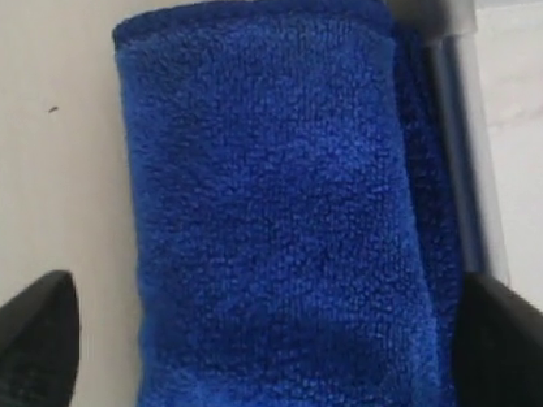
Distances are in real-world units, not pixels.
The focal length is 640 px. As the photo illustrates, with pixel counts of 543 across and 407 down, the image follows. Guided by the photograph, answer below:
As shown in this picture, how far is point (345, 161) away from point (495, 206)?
0.051 m

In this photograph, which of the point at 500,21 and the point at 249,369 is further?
the point at 500,21

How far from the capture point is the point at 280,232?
131 millimetres

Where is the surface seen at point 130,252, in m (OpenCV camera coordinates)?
(-0.036, 0.012, 0.165)

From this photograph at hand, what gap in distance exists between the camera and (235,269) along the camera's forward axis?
13.1cm

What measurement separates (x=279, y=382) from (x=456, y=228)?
59 mm

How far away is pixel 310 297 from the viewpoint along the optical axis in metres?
0.131

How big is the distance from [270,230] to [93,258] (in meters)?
0.056

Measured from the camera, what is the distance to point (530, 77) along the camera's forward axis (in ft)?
0.568

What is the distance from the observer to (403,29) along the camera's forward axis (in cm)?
15.6

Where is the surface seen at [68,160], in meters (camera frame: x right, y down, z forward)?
(-0.051, -0.011, 0.162)

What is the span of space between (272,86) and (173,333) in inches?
2.14

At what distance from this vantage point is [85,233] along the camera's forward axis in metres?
0.163

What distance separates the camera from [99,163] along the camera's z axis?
163 mm

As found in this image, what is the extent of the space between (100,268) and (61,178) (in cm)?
2.5

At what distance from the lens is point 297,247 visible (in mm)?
131

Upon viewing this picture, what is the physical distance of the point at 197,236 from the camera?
0.133 meters

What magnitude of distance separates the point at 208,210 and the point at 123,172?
42 millimetres

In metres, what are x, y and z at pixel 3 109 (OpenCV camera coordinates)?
(-0.067, -0.023, 0.160)
